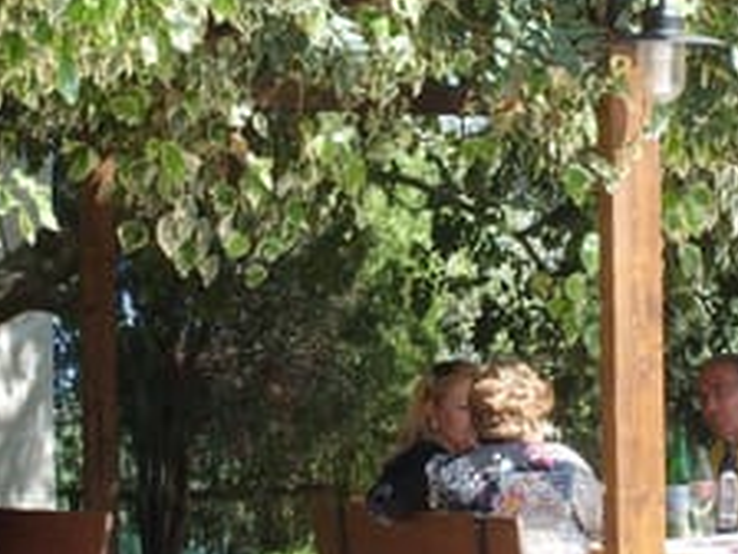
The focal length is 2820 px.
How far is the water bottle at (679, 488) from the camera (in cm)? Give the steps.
Edges: (680, 426), (678, 537)
Actual size ≈ 31.4 cm
Size in pixels = √((680 - 678)² + (537 - 426)²) = 111 px
Distance from the camera = focal length × actual size / size in pixels = 2820 × 31.4 / 111 = 797.7 cm
